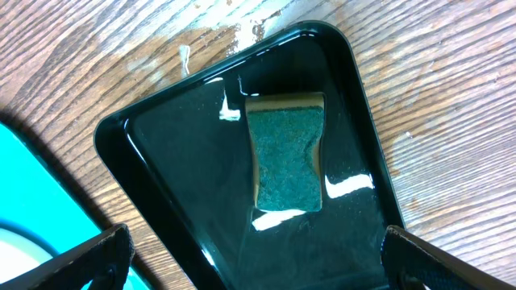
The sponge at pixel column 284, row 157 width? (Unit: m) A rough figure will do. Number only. 0.05
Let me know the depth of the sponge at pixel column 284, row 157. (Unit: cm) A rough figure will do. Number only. 19
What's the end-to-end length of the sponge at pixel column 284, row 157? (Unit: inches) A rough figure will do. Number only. 4
